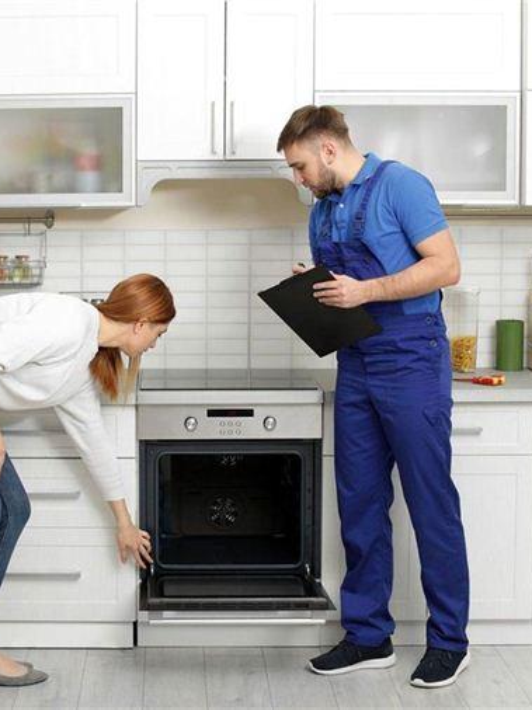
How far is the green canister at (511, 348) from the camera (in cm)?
443.0
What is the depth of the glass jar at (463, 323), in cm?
450.8
